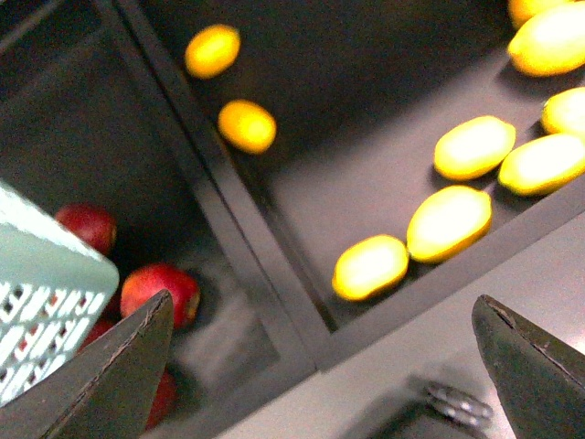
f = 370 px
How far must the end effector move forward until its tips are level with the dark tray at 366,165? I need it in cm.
33.7
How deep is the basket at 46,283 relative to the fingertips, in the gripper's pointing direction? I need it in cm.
10.7
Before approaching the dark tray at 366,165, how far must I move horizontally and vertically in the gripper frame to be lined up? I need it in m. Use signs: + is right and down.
(0.078, 0.088)
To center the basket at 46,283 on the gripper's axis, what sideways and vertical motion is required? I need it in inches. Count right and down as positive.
(-6.6, 3.2)
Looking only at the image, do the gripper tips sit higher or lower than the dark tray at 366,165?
lower
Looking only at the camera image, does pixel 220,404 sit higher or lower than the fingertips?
lower
